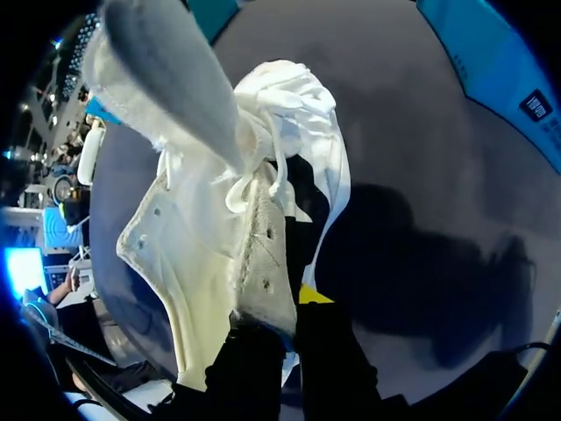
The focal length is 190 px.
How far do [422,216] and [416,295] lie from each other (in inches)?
2.86

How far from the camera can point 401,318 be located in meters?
0.13

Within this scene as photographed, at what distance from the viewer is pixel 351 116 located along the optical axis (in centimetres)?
15.1

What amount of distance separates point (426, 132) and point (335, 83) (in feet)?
0.34

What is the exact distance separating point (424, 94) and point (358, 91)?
0.258 ft

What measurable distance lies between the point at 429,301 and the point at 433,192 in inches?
4.03

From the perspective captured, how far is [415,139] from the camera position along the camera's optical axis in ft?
0.44

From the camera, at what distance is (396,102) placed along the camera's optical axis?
137 mm

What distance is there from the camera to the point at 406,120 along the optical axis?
13.6 cm

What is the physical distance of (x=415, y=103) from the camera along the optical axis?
0.432 ft

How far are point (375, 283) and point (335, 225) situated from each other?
2.50 inches

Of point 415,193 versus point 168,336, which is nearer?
point 415,193

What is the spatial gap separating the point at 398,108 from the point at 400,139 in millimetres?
37

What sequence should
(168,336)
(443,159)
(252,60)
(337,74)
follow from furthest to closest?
(168,336) → (252,60) → (337,74) → (443,159)

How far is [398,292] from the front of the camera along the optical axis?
136mm

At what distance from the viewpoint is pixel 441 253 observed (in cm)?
12.5

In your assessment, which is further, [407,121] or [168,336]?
[168,336]

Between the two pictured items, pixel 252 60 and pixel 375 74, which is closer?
pixel 375 74

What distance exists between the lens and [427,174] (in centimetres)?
13.1

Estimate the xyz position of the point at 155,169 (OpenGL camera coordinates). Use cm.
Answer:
(-21.3, 7.2, -22.4)

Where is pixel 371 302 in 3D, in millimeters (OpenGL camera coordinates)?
(71, -78, -142)

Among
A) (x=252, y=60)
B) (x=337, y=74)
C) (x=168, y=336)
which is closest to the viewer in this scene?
(x=337, y=74)

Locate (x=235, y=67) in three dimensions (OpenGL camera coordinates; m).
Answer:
(-0.081, 0.212, -0.191)
